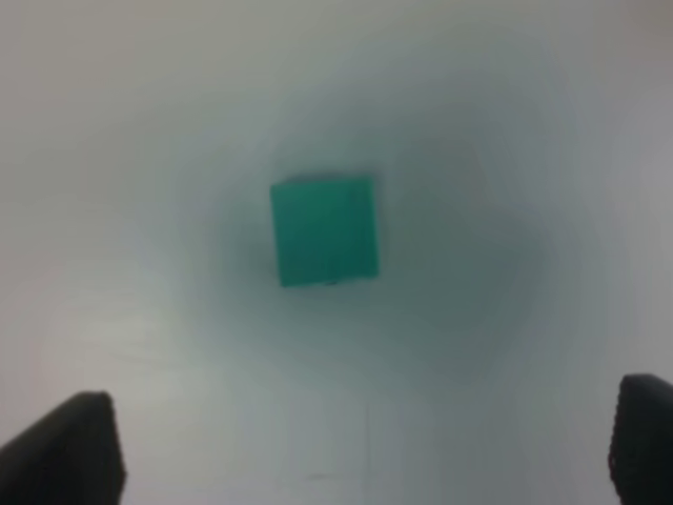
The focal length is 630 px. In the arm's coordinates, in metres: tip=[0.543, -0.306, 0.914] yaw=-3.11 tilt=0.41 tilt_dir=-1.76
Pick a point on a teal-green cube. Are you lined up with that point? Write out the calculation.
Teal-green cube: pixel (323, 218)
Spot straight below the gripper: (309, 327)
Offset right in the picture ≈ 0.003 m
Offset up in the picture ≈ 0.047 m
Picture right, in the arm's axes = (cos(yaw), sin(yaw)) = (cos(-3.11), sin(-3.11)) = (-1.000, -0.032)
Picture up, in the arm's axes = (-sin(yaw), cos(yaw)) = (0.032, -1.000)
Move = offset right * picture right + offset up * picture up = 0.003 * (-1.000, -0.032) + 0.047 * (0.032, -1.000) = (-0.001, -0.047) m
Target = tip + move = (0.543, -0.306) + (-0.001, -0.047) = (0.542, -0.353) m
Length of the move = sqrt((-0.001)^2 + (-0.047)^2) = 0.047 m
Lined up (within 0.02 m)? 0.047 >= 0.02, so no
